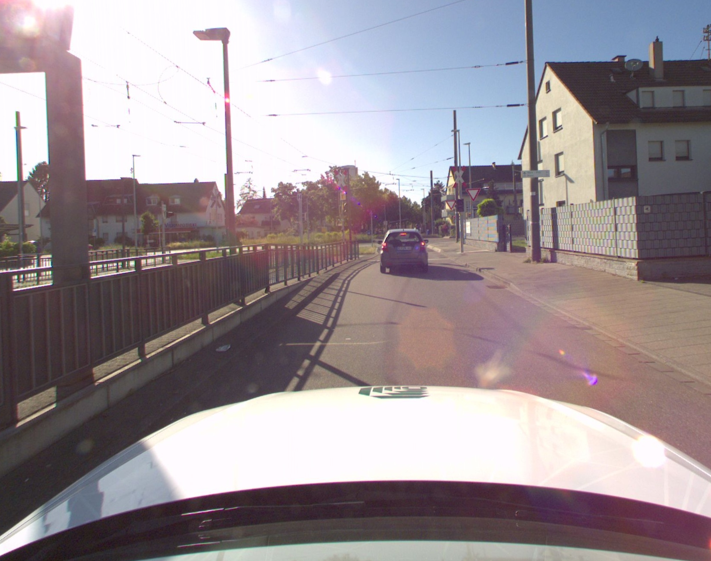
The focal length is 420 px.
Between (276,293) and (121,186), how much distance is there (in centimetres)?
7610

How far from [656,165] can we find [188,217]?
211 feet

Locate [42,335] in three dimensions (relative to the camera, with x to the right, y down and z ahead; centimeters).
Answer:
(-221, 36, 322)

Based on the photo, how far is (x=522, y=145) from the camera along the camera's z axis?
95.8 feet

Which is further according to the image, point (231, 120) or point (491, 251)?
point (491, 251)

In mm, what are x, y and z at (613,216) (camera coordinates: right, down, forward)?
(6510, -1578, 9896)

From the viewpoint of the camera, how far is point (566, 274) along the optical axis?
35.2 ft

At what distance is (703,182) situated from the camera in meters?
20.3

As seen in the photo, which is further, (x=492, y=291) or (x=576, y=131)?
(x=576, y=131)

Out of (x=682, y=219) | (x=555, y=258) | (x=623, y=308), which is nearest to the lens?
(x=623, y=308)

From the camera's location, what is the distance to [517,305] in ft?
26.9

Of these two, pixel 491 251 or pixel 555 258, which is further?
pixel 491 251

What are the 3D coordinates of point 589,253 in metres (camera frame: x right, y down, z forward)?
(6.75, -0.76, 11.50)

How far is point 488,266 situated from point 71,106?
13.3 m

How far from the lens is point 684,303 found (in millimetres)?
6660

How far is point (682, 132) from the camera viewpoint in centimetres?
2005

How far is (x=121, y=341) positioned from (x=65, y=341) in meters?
0.64

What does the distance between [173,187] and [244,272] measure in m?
72.8

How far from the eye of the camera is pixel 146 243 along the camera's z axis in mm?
67105

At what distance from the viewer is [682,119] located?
1938 centimetres

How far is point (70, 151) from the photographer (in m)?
3.53

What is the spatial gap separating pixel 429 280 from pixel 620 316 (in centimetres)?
610

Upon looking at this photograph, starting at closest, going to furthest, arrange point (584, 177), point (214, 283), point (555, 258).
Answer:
1. point (214, 283)
2. point (555, 258)
3. point (584, 177)
